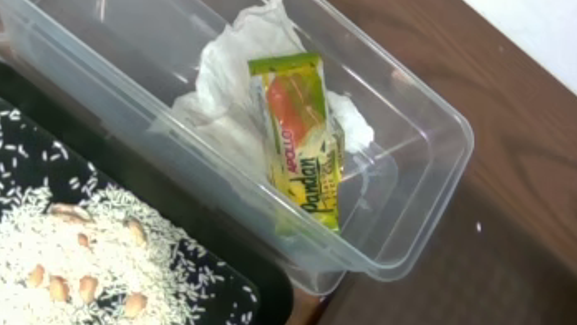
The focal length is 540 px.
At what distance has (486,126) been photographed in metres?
0.54

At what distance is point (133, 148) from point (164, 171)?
0.03 m

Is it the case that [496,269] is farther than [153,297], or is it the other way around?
[496,269]

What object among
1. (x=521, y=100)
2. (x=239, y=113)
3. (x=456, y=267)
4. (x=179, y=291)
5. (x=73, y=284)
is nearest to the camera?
(x=73, y=284)

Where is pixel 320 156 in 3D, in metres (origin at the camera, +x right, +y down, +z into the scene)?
(0.022, -0.003, 0.397)

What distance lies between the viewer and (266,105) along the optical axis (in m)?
0.41

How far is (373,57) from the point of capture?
1.280 ft

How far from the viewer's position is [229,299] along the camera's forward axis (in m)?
0.39

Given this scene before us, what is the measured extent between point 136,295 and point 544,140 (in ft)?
1.38

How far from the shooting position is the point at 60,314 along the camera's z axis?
33.8 centimetres

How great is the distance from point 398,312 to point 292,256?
0.351 feet

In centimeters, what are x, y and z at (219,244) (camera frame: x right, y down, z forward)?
(-5.1, 6.1, 39.2)

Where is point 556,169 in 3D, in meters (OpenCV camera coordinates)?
(0.257, 0.009, 0.554)

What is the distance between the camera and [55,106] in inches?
14.46

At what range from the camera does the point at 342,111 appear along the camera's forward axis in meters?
0.41

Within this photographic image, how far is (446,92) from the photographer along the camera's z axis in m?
0.53

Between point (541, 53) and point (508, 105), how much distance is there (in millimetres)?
70

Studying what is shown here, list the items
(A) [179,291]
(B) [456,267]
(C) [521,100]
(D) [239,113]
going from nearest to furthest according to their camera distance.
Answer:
(A) [179,291] → (D) [239,113] → (B) [456,267] → (C) [521,100]

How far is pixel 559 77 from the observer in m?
0.59

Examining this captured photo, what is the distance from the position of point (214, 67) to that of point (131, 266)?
160 mm

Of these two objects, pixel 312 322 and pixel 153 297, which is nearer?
pixel 153 297

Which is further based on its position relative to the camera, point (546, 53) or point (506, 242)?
point (546, 53)

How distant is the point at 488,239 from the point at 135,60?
1.111 ft
